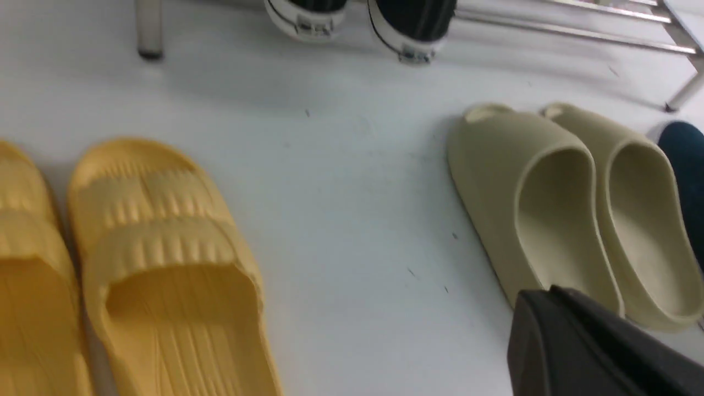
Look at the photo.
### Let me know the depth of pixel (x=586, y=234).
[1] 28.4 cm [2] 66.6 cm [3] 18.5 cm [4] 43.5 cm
4

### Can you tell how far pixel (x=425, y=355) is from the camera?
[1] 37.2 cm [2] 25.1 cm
1

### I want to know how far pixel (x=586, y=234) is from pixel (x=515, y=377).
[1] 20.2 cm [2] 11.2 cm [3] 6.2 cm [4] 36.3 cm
4

